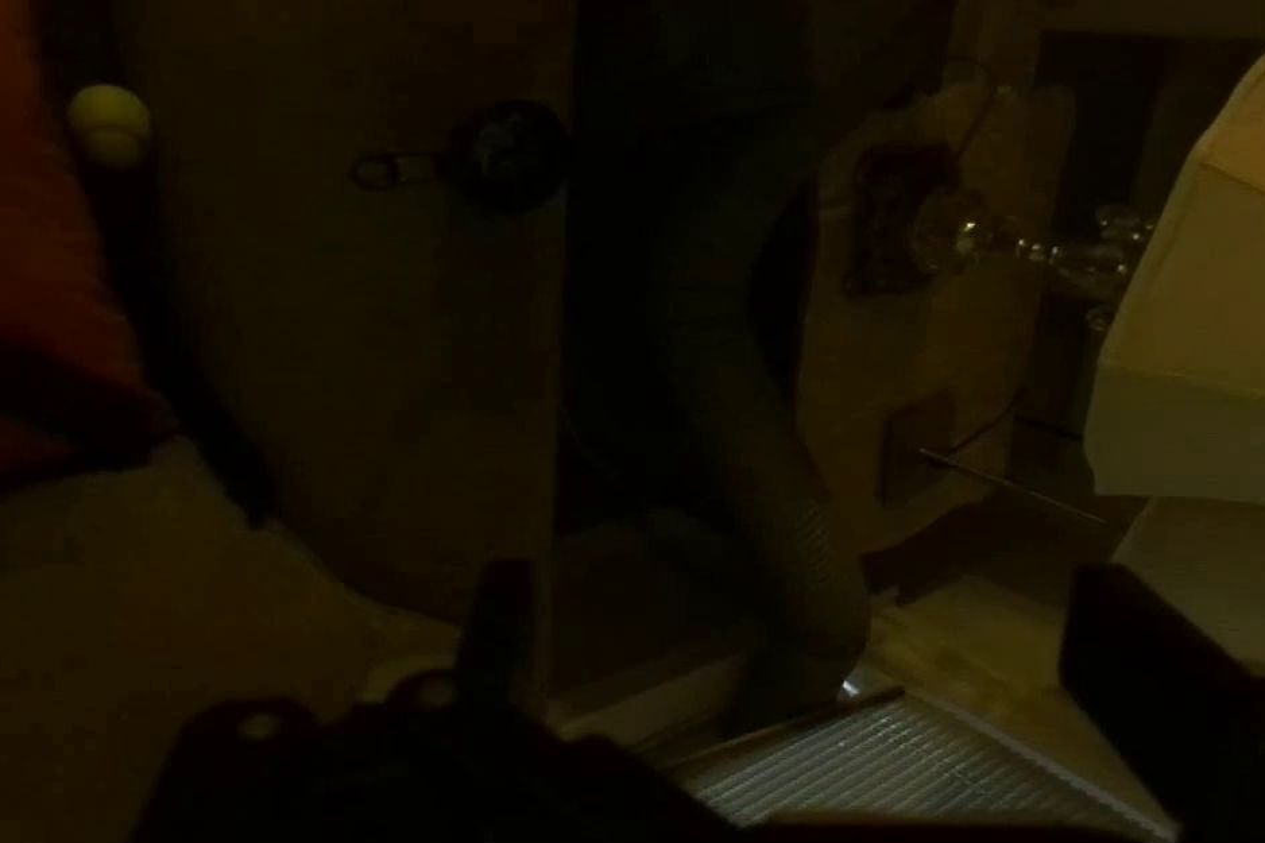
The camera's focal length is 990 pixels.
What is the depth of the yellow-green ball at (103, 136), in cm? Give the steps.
Real size ≈ 6.2 cm
Endpoints: (95, 163), (120, 88)
Apparent size = √((120 - 95)² + (163 - 88)²) = 79 px
Depth = focal length · real size / apparent size = 990 · 6.2 / 79 = 77.7 cm
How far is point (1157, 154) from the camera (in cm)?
165.9
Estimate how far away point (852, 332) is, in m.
1.301
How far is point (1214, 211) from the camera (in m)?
0.830
